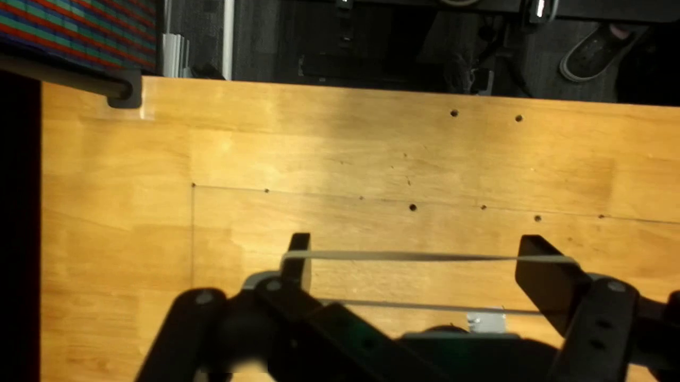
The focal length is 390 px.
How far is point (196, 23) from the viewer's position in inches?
54.99

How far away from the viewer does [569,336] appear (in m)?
0.09

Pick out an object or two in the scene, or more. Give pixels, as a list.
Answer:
- pale rubber band [372, 256]

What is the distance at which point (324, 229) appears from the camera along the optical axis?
0.53 m

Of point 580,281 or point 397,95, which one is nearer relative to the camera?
point 580,281

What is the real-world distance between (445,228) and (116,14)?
1.16 meters

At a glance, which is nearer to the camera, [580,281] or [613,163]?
[580,281]

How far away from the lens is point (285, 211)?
1.754 feet

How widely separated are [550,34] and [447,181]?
41.50 inches

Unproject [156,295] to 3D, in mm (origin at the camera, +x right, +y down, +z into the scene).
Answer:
(-268, 149, 565)

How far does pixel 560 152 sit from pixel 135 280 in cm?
60.7

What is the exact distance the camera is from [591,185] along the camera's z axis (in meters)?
0.49

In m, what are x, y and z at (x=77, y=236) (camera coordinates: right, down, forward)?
(-0.385, 0.064, 0.569)

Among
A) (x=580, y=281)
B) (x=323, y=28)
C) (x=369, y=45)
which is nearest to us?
(x=580, y=281)

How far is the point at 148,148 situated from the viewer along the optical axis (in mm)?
546

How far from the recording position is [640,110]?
0.48 m

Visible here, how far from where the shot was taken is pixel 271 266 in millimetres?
536

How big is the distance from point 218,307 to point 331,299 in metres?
0.44
